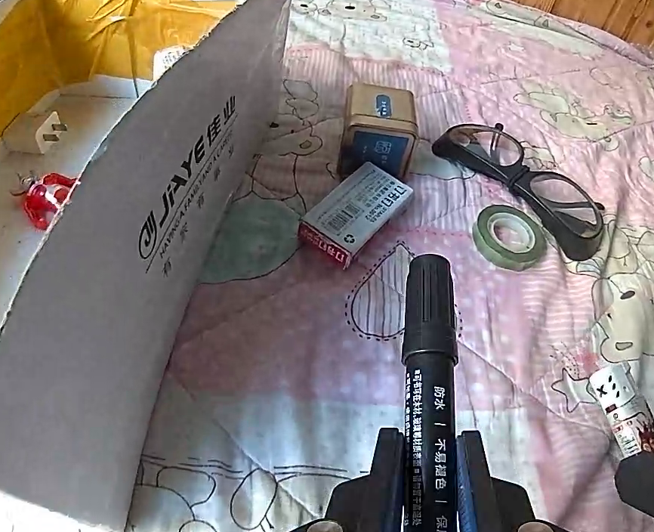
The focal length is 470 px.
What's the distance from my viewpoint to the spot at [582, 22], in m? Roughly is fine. 0.57
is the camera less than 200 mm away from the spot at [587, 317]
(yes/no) no
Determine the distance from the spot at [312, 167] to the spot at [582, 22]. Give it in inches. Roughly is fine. 22
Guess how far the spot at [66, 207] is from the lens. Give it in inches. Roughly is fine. 5
